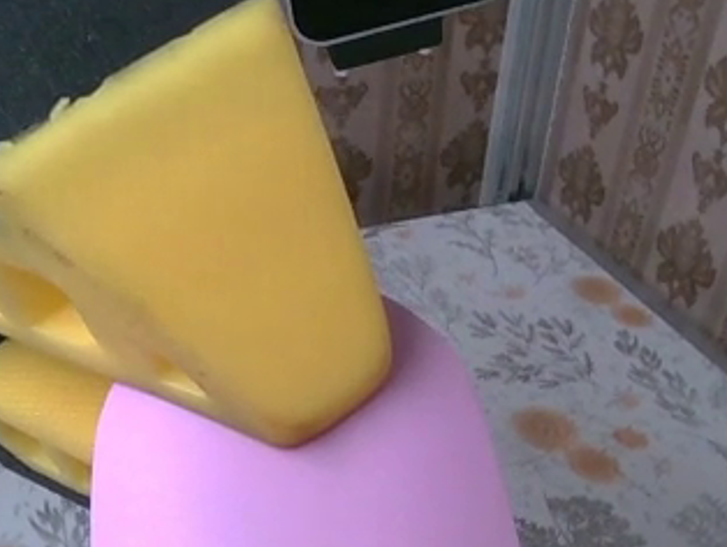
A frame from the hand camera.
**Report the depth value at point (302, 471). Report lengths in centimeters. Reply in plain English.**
The camera sees point (302, 471) at a depth of 8.2 cm.

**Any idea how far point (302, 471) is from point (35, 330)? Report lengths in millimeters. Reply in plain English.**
The distance separating point (302, 471) and point (35, 330) is roughly 32 mm.

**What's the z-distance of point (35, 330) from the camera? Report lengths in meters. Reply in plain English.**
The camera sees point (35, 330) at a depth of 0.091 m.

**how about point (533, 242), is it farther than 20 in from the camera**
Yes.

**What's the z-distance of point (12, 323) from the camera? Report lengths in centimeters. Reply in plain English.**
The depth of point (12, 323) is 9.3 cm.

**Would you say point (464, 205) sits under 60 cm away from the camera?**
No.

